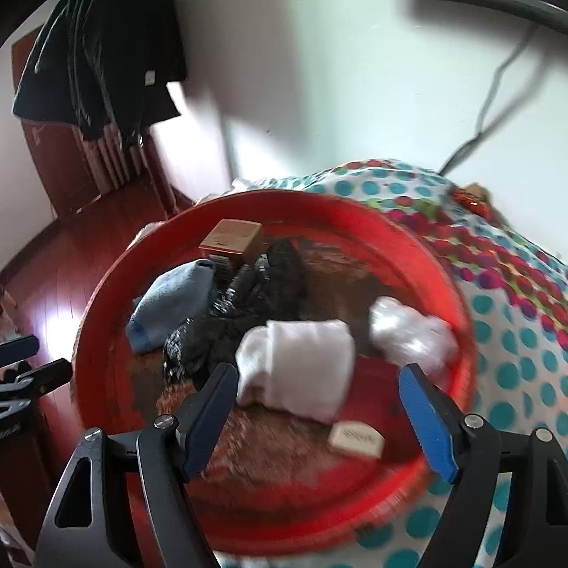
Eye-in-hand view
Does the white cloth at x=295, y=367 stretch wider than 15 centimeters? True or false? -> False
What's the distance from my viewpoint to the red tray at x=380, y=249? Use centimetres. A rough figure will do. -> Roughly 27 centimeters
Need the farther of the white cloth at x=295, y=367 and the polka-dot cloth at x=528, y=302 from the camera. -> The polka-dot cloth
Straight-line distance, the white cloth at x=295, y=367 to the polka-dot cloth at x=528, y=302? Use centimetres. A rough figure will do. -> Roughly 26 centimeters
